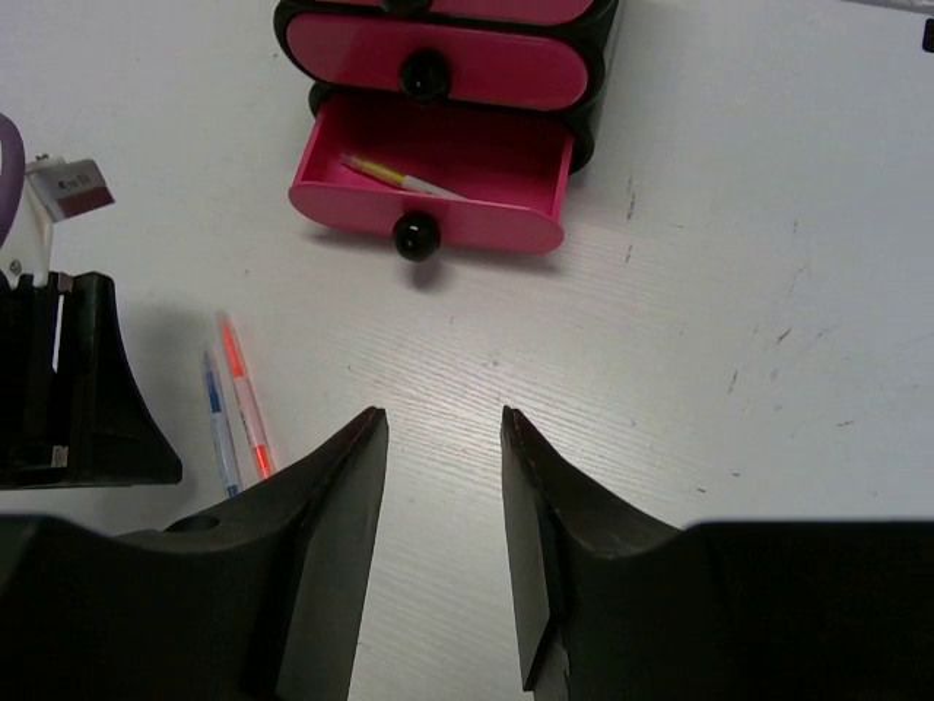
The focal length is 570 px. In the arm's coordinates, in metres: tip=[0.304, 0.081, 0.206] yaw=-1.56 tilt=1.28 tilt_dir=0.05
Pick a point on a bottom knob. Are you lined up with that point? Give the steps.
Bottom knob: pixel (416, 234)
Spot straight below the gripper: (491, 515)
Error right in the picture ≈ -0.042 m
Error up in the picture ≈ 0.159 m
Picture right, in the arm's axes = (cos(yaw), sin(yaw)) = (cos(-1.56), sin(-1.56)) = (0.011, -1.000)
Picture up, in the arm's axes = (-sin(yaw), cos(yaw)) = (1.000, 0.011)
Move = error right * picture right + error up * picture up = -0.042 * (0.011, -1.000) + 0.159 * (1.000, 0.011) = (0.159, 0.044) m
New position = tip + move = (0.304, 0.081) + (0.159, 0.044) = (0.463, 0.125) m
Distance to move = sqrt(0.159^2 + 0.044^2) = 0.165 m
Lined up (within 0.02 m)? 0.165 >= 0.02, so no
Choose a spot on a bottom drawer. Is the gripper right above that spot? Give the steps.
Bottom drawer: pixel (504, 161)
Spot straight below the gripper: (491, 515)
Error right in the picture ≈ 0.012 m
Error up in the picture ≈ 0.235 m
Picture right, in the arm's axes = (cos(yaw), sin(yaw)) = (cos(-1.56), sin(-1.56)) = (0.011, -1.000)
Picture up, in the arm's axes = (-sin(yaw), cos(yaw)) = (1.000, 0.011)
Move = error right * picture right + error up * picture up = 0.012 * (0.011, -1.000) + 0.235 * (1.000, 0.011) = (0.235, -0.009) m
New position = tip + move = (0.304, 0.081) + (0.235, -0.009) = (0.539, 0.072) m
Distance to move = sqrt(0.235^2 + (-0.009)^2) = 0.235 m
Lined up (within 0.02 m)? 0.235 >= 0.02, so no
